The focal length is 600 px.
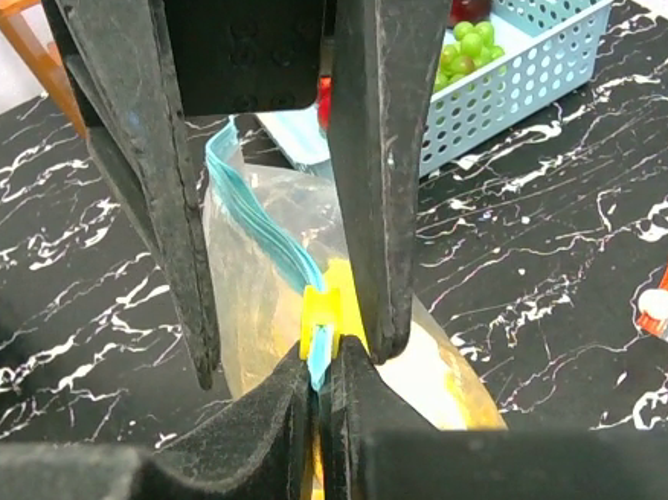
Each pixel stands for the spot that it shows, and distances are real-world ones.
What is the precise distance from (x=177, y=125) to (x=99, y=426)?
0.389m

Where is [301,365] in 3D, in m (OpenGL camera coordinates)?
(-0.006, -0.023, -0.118)

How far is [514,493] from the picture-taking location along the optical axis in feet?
0.108

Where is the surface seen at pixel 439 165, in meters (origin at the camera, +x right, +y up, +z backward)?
(0.090, 0.071, -0.508)

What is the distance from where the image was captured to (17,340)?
506 mm

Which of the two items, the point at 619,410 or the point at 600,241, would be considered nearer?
the point at 619,410

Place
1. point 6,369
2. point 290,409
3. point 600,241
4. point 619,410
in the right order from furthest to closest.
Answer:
point 6,369 > point 600,241 > point 619,410 > point 290,409

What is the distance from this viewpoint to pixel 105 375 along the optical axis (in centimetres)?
46.3

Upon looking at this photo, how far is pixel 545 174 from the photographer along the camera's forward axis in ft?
1.589

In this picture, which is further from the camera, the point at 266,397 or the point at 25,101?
the point at 25,101

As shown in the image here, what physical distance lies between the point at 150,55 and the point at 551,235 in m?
0.395

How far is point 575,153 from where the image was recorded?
49.1 cm

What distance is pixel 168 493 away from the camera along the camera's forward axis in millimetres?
38

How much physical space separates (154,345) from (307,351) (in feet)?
1.236

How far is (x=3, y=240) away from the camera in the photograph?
588mm

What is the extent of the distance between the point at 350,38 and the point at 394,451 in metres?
0.107

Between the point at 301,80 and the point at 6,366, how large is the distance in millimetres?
442

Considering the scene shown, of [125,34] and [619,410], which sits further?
[619,410]

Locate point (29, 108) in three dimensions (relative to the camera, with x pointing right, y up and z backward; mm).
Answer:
(-355, 164, -718)

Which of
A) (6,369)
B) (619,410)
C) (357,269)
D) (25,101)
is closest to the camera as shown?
(357,269)

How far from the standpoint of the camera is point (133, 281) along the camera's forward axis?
51.6 centimetres

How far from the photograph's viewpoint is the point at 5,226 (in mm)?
600

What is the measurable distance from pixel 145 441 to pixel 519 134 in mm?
387
